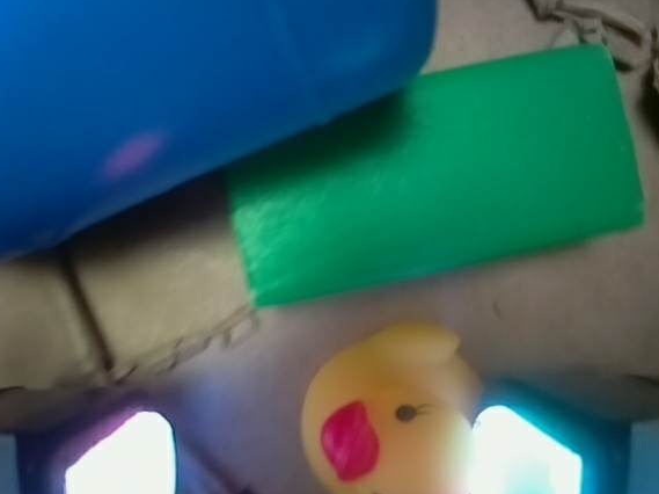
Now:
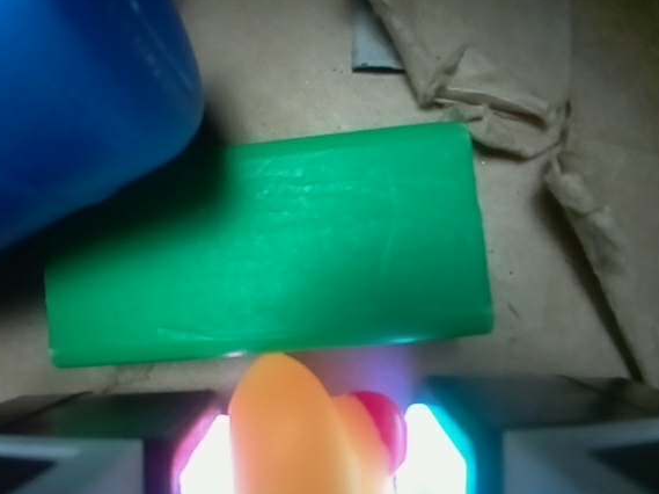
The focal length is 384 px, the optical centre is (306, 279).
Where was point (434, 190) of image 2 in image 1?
[587, 90]
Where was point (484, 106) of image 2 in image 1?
[598, 20]
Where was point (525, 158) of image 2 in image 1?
[630, 69]
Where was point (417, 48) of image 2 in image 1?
out of view
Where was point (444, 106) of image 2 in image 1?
[561, 18]
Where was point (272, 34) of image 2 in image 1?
out of view
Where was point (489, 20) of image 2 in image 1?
out of view
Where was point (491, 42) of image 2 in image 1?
out of view
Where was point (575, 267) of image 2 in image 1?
out of view
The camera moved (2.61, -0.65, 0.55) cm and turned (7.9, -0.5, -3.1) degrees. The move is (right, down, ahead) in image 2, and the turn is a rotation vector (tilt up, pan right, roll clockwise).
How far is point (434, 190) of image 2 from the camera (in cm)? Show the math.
In image 1: (587, 90)
Lens distortion: too large to triangulate
Depth by eye ≈ 4.9 cm
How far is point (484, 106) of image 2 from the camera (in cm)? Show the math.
In image 1: (598, 20)
Lens distortion: too large to triangulate
Depth by eye ≈ 6.1 cm
